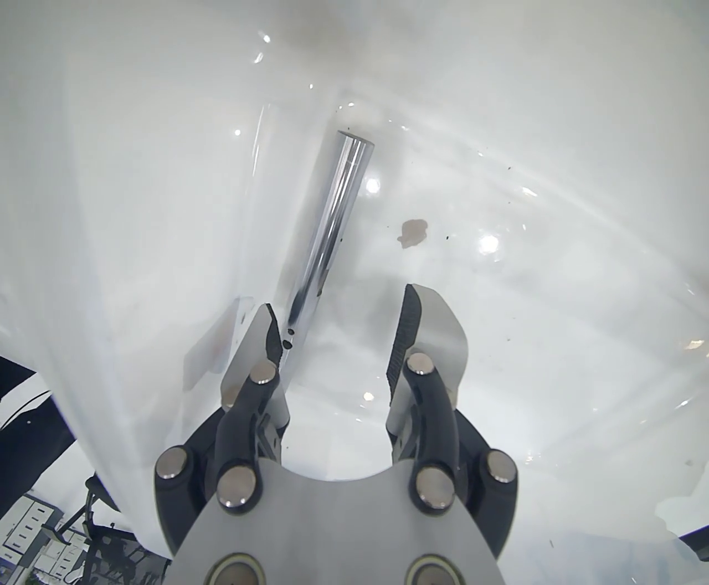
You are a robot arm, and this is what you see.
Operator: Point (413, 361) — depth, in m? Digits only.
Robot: 0.084
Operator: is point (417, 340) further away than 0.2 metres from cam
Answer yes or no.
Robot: no
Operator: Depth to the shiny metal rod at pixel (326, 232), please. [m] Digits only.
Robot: 0.130
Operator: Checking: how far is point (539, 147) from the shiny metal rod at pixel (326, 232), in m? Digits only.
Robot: 0.098
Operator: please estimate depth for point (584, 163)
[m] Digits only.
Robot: 0.103
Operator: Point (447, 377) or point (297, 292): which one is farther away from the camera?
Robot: point (297, 292)
